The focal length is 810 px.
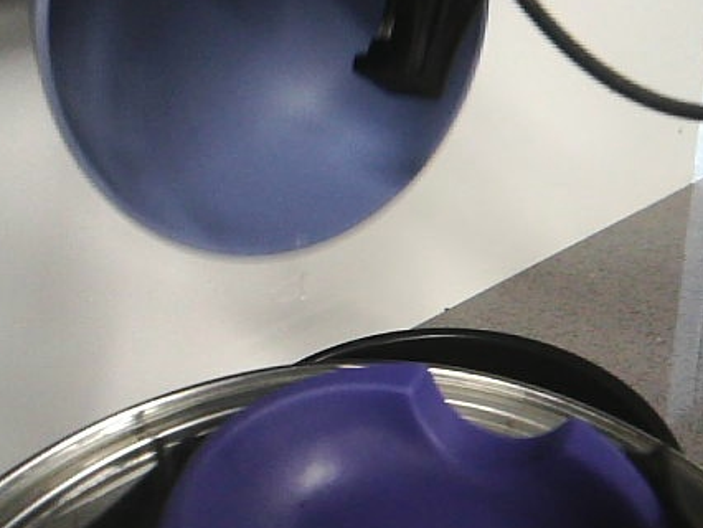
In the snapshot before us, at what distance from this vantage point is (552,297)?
2.106 ft

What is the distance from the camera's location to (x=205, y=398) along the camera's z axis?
17.9 centimetres

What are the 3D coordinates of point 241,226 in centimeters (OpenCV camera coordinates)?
(-3.7, -1.3, 28.5)

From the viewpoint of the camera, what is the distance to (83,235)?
44.6 centimetres

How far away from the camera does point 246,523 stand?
91 mm

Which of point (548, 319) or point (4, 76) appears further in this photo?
point (548, 319)

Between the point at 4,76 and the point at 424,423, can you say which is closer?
the point at 424,423

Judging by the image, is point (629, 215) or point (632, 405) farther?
point (629, 215)

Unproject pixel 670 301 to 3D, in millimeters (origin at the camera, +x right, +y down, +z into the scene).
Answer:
(250, 29, 621)

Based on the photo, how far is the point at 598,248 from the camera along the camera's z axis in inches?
27.89

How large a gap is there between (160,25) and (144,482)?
20.9 cm

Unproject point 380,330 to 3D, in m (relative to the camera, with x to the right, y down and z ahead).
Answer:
(0.021, 0.050, 0.603)

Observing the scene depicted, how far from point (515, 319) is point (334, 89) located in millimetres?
359

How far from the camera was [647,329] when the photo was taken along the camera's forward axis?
0.590 m

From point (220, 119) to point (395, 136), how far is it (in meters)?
0.063

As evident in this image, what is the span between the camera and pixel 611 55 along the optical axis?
0.652 m

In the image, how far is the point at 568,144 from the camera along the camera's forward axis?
0.657 meters

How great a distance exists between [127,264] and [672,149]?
0.529 m

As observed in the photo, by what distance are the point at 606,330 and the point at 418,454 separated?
528 millimetres

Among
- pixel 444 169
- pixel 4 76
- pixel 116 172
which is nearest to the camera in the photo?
pixel 116 172

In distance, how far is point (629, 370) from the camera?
54.8cm

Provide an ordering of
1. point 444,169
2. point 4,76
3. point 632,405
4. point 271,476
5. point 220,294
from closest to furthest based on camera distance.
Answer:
point 271,476 → point 632,405 → point 4,76 → point 220,294 → point 444,169

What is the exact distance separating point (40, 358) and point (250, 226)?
0.737 feet
